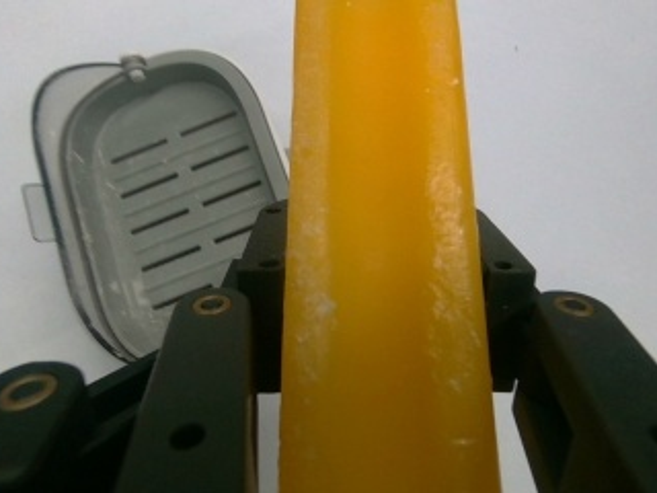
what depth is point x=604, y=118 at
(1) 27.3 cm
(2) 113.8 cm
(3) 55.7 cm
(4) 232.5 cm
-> 1
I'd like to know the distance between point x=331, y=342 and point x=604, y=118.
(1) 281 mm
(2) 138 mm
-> 1
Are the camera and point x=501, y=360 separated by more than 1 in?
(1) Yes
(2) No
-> 1
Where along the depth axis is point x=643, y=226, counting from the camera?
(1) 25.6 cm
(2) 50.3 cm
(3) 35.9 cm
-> 1
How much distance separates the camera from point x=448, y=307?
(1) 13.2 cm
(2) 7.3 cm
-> 2
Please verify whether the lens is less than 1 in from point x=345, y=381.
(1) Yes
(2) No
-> 2
